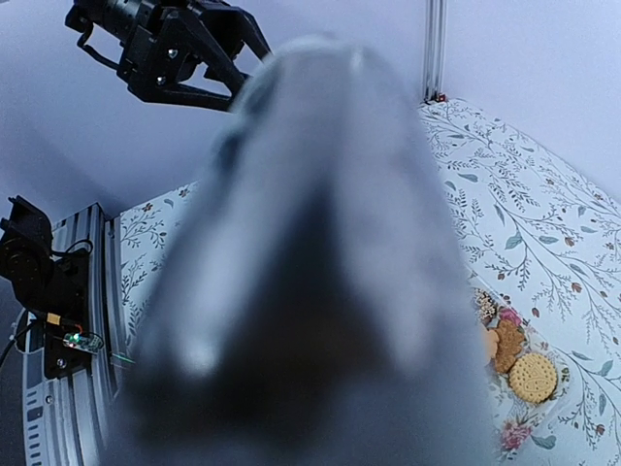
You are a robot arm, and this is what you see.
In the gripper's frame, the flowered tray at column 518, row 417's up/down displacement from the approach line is 0.149 m down.
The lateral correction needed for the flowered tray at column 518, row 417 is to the right.
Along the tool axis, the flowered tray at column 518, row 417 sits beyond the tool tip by 0.063 m.
